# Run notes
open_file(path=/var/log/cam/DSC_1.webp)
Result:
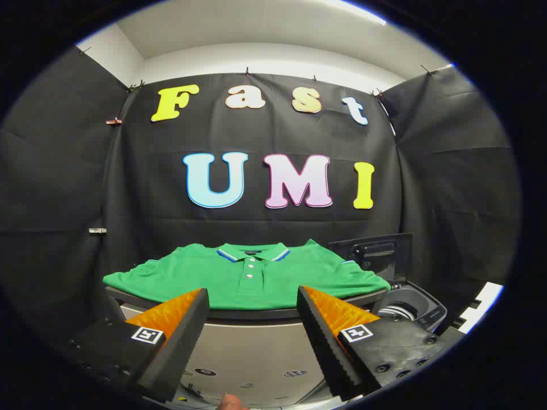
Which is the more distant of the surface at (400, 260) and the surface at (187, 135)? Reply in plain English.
The surface at (187, 135) is the more distant one.

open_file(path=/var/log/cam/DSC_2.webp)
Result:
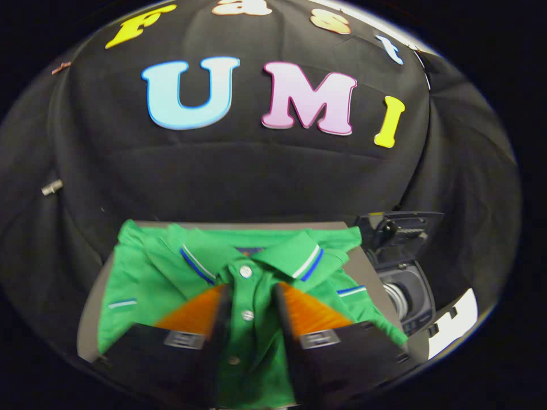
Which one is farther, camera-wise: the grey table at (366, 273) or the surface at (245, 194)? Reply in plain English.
That's the surface at (245, 194).

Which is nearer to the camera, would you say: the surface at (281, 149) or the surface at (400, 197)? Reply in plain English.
The surface at (281, 149), I think.

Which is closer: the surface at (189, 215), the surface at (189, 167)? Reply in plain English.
The surface at (189, 167), it seems.

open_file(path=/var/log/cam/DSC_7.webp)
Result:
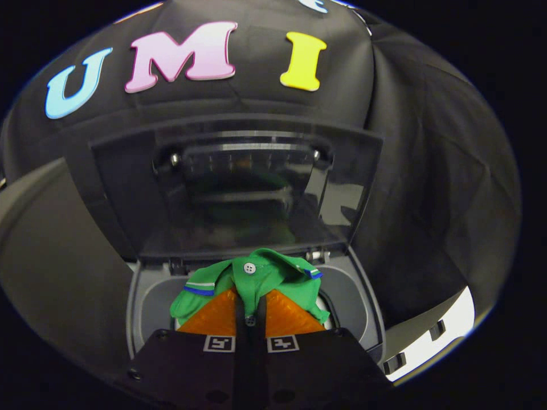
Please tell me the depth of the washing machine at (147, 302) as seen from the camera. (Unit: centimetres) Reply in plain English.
It's 18.3 cm away.

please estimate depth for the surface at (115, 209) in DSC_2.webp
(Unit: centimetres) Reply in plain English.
Its depth is about 60.9 cm.

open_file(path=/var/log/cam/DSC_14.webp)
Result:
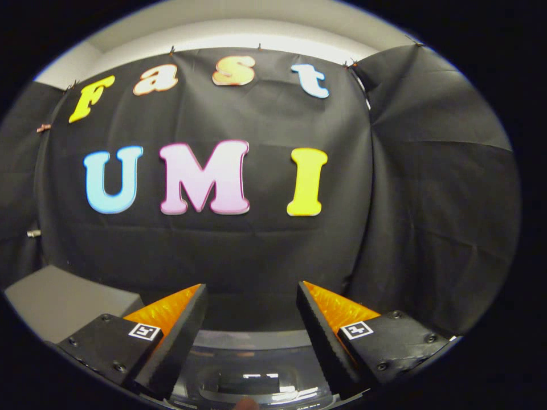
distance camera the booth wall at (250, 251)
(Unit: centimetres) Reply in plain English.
Roughly 74.8 cm.

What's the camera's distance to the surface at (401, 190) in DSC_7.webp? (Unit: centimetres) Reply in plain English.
Depth: 63.6 cm.

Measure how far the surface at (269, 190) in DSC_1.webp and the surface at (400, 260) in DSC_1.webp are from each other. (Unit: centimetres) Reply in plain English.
Roughly 69.1 cm.

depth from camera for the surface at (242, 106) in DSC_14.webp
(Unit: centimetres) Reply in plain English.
Approximately 65.0 cm.

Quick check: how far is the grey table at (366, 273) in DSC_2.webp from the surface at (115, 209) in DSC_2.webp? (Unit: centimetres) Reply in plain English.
Around 91.9 cm, point to point.

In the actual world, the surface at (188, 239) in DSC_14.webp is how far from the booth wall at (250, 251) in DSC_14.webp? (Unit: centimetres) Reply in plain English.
Just about 26.0 cm.

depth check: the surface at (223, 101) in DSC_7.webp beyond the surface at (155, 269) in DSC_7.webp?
yep

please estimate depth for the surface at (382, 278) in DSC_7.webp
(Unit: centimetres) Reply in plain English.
Approximately 76.5 cm.

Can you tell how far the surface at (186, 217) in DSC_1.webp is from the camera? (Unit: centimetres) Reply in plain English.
Roughly 83.2 cm.

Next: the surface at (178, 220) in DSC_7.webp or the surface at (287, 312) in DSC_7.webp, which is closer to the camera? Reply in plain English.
The surface at (287, 312) in DSC_7.webp is closest.

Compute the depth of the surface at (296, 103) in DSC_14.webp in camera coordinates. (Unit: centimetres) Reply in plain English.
Looks like 69.7 cm.

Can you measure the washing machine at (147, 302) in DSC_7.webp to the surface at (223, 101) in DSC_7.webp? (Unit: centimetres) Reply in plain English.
They're about 63.3 cm apart.

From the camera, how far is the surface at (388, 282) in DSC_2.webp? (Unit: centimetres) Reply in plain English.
49.0 cm, roughly.

